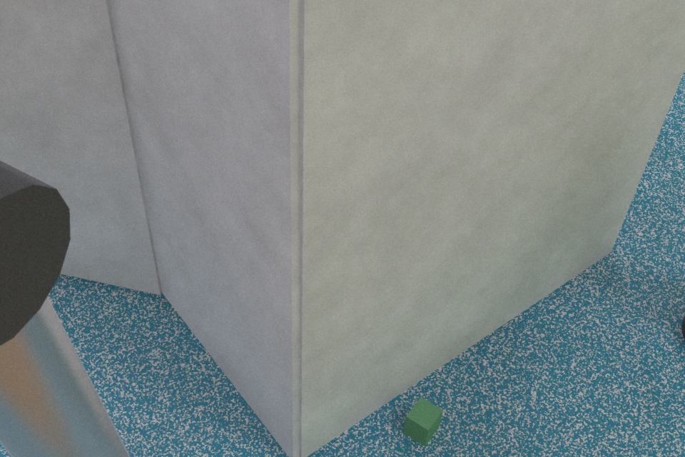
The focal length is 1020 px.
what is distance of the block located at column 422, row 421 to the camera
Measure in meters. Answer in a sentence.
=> The block located at column 422, row 421 lies at roughly 0.990 m from the camera.
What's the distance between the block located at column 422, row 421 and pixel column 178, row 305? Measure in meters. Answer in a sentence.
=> The real-world distance between the block located at column 422, row 421 and pixel column 178, row 305 is approximately 0.288 m.
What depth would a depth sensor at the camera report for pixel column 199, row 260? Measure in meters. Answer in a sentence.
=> Pixel column 199, row 260 has a depth from the camera of 0.932 m.
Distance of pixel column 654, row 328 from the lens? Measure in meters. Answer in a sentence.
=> In camera coordinates, pixel column 654, row 328 has a depth of 1.107 m.
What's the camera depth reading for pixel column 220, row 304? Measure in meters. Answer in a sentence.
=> The estimated depth of pixel column 220, row 304 from the camera is 0.943 m.
